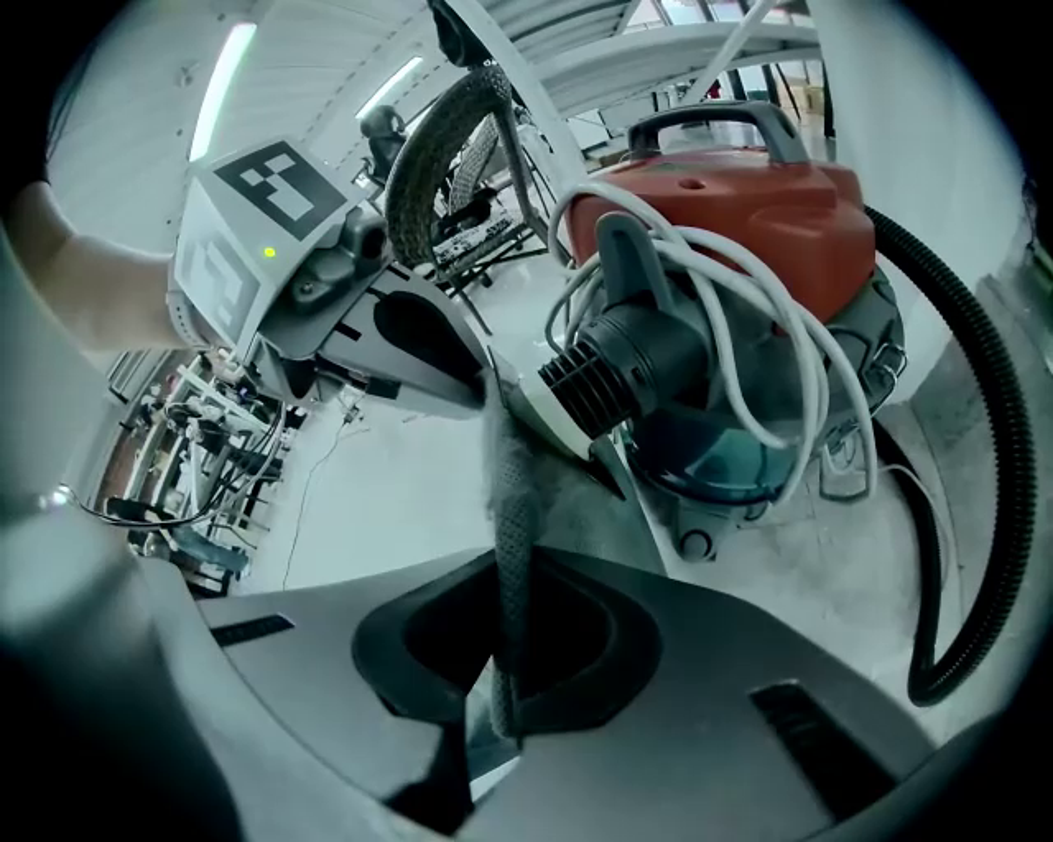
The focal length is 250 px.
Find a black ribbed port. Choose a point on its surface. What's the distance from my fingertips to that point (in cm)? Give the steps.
Where the fingertips would meet: pixel (508, 540), depth ≈ 10.7 cm
Black ribbed port: pixel (589, 390), depth ≈ 11.3 cm
Ahead = object depth - fingertip depth = 11.3 - 10.7 = 0.6 cm
Right of the fingertips ≈ 3.7 cm
Down from the fingertips ≈ -6.8 cm
Straight-line distance = √(ahead² + right² + down²) = √(0.6² + 3.7² + (-6.8)²) = 7.8 cm
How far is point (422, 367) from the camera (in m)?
0.133
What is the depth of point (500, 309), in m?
1.042
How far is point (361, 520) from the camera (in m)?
0.817
